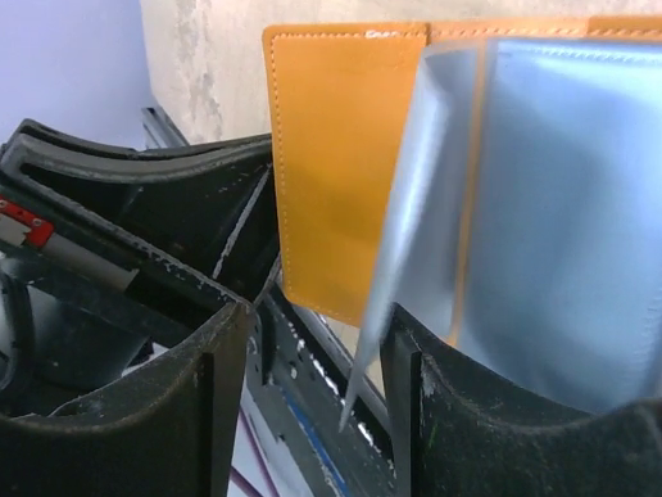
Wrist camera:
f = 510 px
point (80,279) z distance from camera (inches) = 6.1
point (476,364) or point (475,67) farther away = point (475,67)
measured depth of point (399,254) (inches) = 5.1
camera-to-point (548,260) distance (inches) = 5.1
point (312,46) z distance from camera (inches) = 6.0
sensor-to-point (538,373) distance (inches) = 5.5
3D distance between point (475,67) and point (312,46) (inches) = 2.0
